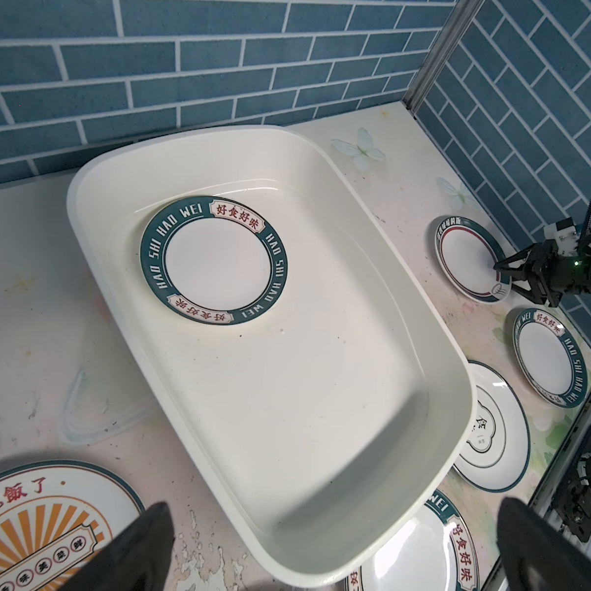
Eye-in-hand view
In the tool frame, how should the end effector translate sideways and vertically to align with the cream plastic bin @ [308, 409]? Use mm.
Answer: It's 27 mm to the left and 186 mm down in the gripper's frame.
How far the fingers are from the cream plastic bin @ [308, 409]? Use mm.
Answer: That's about 323 mm.
